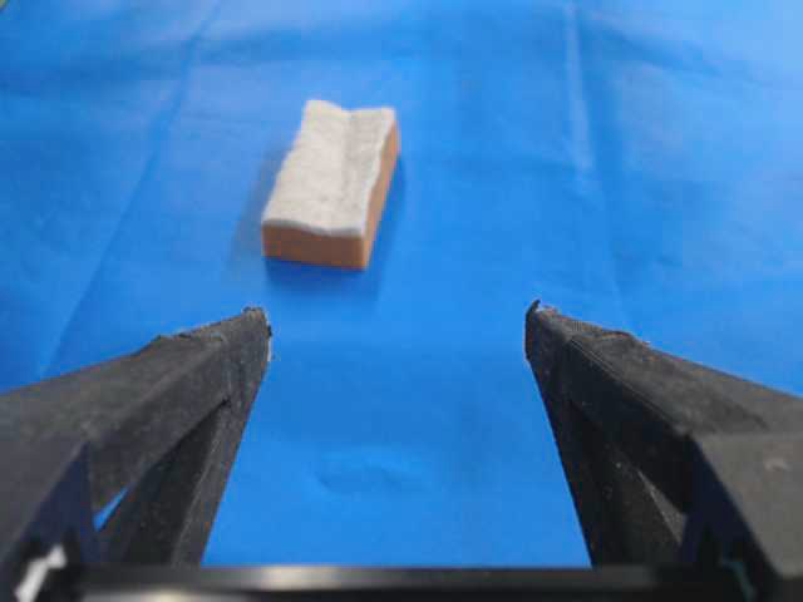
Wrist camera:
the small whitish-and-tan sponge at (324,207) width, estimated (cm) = 6
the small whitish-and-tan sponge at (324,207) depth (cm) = 42
